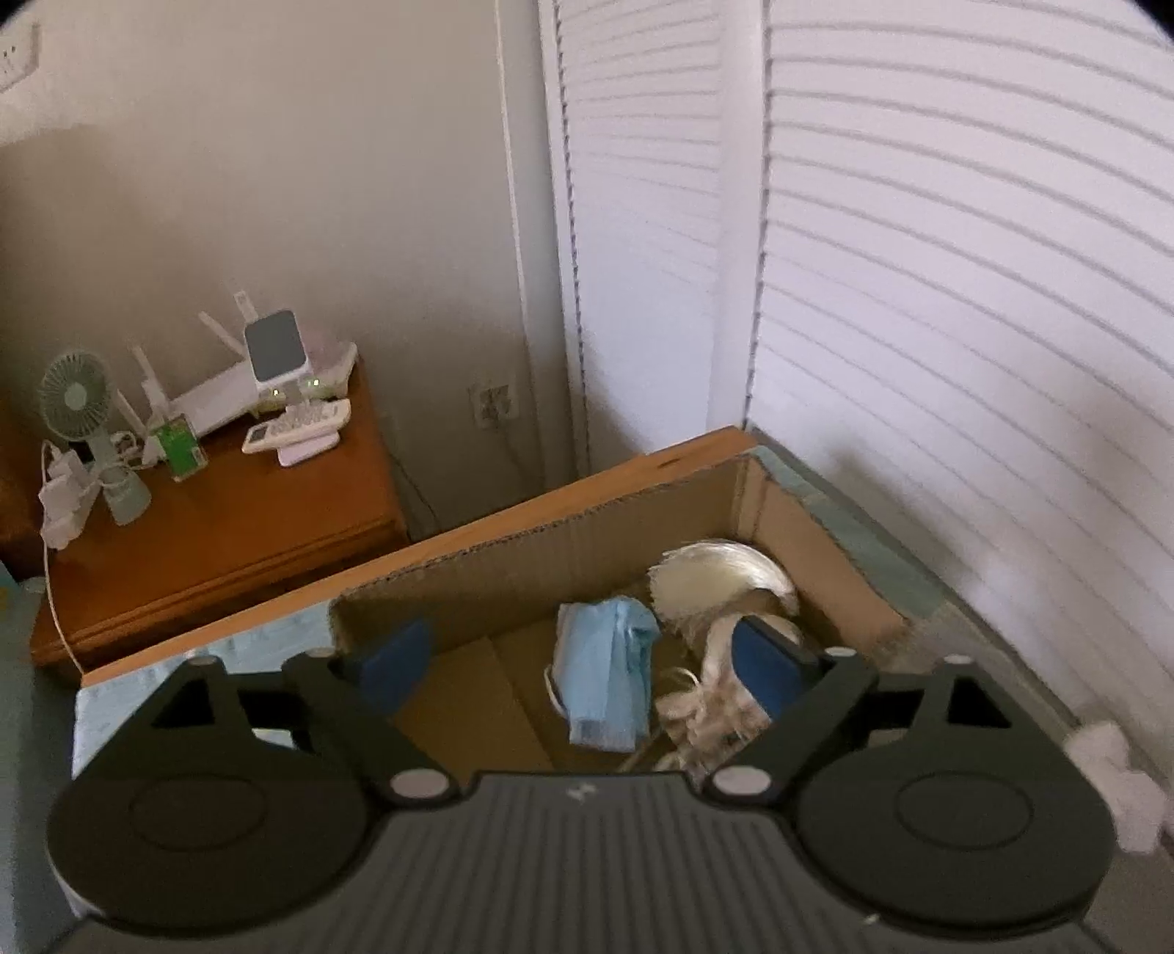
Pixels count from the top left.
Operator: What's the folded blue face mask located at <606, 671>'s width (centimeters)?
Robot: 4.6
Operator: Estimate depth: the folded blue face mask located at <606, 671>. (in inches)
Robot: 9.1
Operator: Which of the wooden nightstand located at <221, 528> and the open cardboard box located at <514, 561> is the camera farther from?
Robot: wooden nightstand
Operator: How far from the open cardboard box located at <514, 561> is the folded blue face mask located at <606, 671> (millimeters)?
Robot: 69
